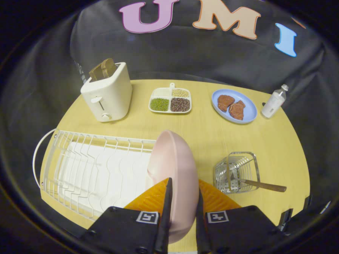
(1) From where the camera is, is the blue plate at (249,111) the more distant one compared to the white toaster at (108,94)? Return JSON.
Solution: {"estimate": true}
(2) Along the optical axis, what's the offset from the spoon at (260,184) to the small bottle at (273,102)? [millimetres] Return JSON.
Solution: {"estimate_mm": 195}
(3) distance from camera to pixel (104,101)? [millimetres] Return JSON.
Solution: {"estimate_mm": 324}
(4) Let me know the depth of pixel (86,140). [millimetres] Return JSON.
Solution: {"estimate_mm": 351}
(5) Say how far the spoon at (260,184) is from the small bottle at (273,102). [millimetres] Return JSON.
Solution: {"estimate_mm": 395}
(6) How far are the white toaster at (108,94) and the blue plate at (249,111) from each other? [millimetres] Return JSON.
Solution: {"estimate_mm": 521}
